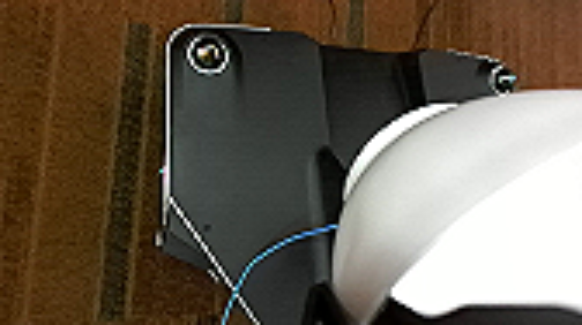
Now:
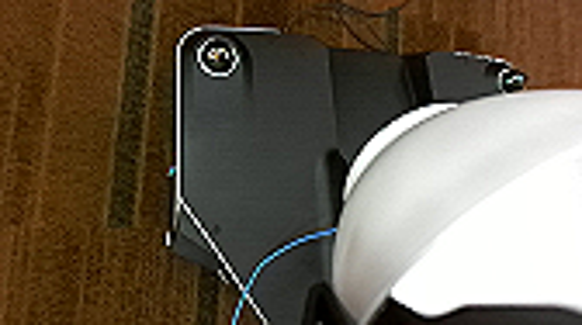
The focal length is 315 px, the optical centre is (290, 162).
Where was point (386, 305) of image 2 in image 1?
on the gripper
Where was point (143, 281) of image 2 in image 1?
out of view
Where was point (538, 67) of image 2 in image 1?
hidden
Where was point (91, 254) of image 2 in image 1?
out of view
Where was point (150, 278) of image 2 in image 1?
out of view
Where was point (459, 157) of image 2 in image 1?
on the gripper
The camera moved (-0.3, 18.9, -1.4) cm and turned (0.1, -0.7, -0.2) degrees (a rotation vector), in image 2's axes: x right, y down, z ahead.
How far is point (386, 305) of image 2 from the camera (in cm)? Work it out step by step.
Same point in image 1: it moves with the camera, so can't triangulate
Estimated depth ~ 10.3 cm
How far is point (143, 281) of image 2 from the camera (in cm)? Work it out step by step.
Same point in image 1: out of view, so can't triangulate
Estimated depth ~ 66.7 cm
